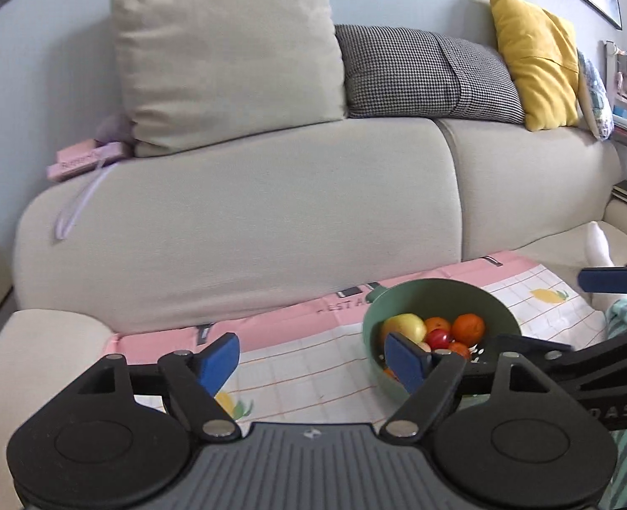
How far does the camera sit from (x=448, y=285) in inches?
15.54

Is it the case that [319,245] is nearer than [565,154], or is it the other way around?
[319,245]

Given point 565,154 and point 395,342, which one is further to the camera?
point 565,154

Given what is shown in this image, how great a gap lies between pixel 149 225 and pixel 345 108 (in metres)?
0.434

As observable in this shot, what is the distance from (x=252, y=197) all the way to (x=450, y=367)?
459mm

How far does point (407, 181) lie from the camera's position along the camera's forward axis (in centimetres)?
55.3

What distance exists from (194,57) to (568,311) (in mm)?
782

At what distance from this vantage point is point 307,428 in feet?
0.203

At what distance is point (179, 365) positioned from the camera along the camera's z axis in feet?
0.283

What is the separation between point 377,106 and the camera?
1.844ft

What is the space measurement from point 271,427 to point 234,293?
0.476 m

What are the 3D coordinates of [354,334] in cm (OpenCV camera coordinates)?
(5.9, 11.3, 43.4)

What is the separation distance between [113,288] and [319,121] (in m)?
0.489

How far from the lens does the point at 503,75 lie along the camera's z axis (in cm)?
57.3

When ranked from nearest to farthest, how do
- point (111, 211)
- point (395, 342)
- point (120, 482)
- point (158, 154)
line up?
1. point (120, 482)
2. point (395, 342)
3. point (111, 211)
4. point (158, 154)

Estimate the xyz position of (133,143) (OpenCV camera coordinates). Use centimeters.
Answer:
(-35.1, -22.0, 50.9)

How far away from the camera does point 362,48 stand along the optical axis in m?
0.529

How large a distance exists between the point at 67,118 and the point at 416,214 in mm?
804

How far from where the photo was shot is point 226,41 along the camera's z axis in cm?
43.4

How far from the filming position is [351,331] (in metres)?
0.439

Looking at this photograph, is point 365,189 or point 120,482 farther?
point 365,189

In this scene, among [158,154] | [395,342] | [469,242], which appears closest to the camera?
[395,342]

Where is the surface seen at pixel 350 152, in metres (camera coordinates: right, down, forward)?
(0.066, -0.183, 0.531)
